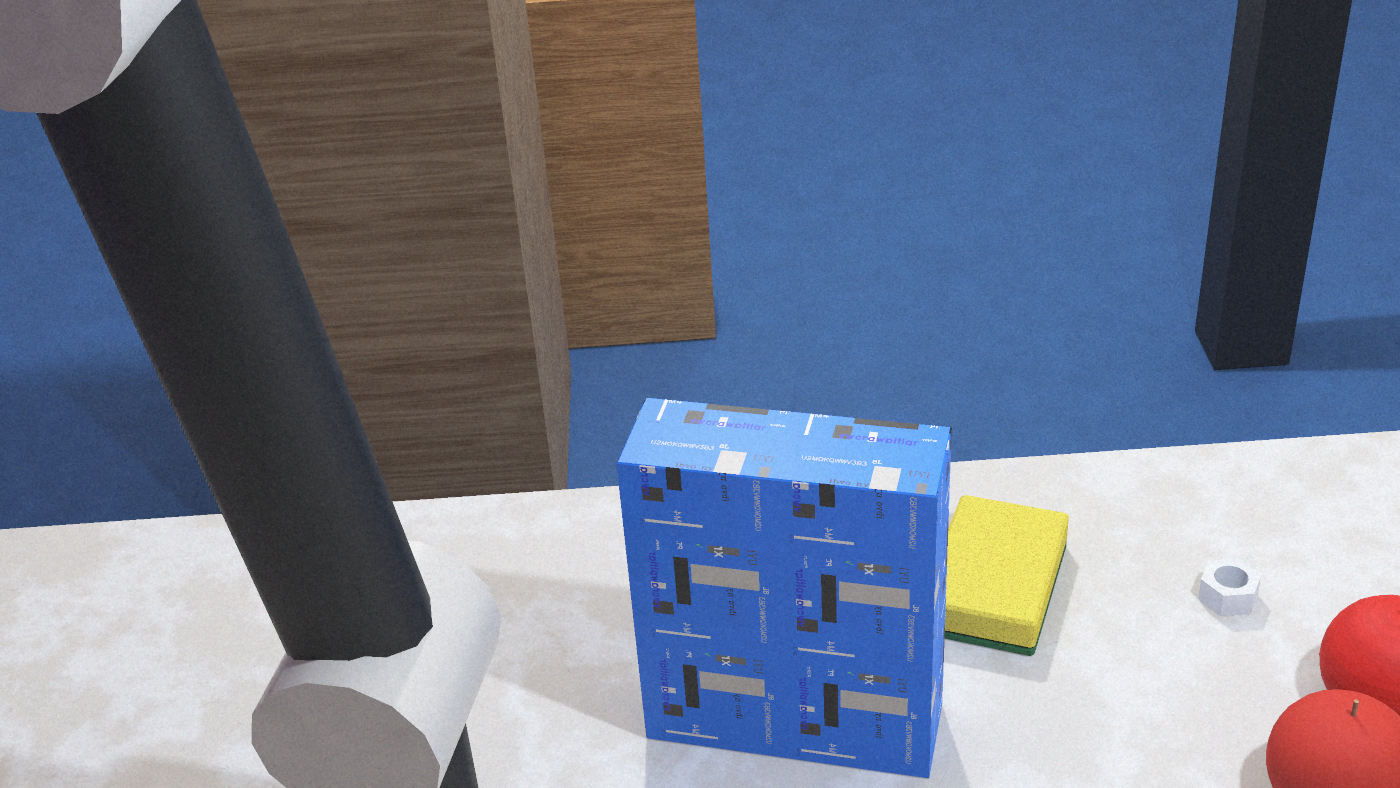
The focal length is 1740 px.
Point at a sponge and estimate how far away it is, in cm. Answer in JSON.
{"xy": [1001, 572], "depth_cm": 106.1}
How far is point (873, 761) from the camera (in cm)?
97.0
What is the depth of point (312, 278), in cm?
182.5
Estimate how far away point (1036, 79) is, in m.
3.04
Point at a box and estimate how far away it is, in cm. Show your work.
Location: (788, 581)
Edge pixels: (628, 572), (945, 603)
Size in the image = √((945 − 628)² + (603 − 572)²) = 319 px
Actual size ≈ 16.9 cm
Distance from the camera = focal length × actual size ÷ size in the image = 1740 × 16.9 ÷ 319 = 92.2 cm
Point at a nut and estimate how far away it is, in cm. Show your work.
Location: (1233, 578)
Edge pixels: (1201, 582), (1257, 592)
Size in the image = √((1257 − 1201)² + (592 − 582)²) = 57 px
Actual size ≈ 3.3 cm
Distance from the camera = focal length × actual size ÷ size in the image = 1740 × 3.3 ÷ 57 = 100.7 cm
